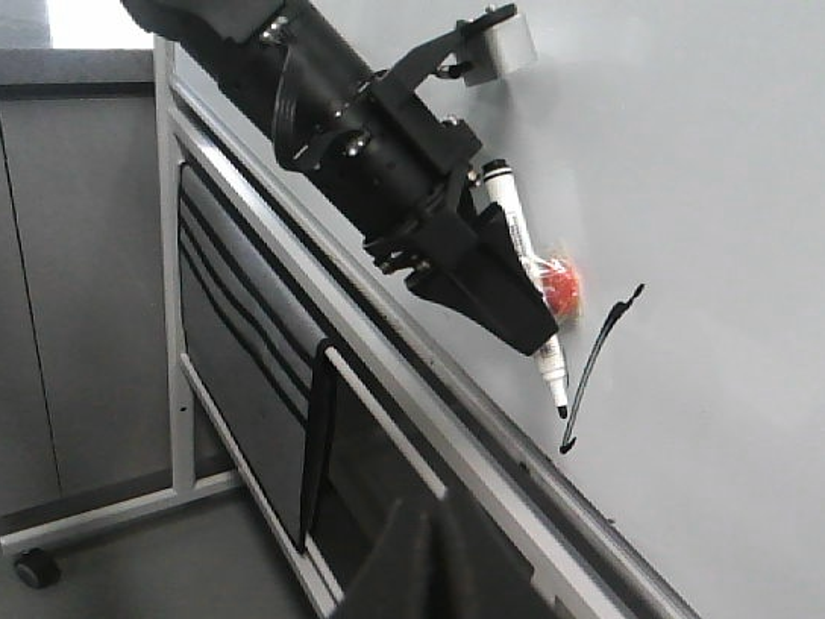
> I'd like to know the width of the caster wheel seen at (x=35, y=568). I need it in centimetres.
6.7 cm.
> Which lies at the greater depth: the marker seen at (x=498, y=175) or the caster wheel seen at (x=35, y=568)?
The caster wheel.
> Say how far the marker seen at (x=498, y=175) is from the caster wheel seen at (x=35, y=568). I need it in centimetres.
113.1 cm.
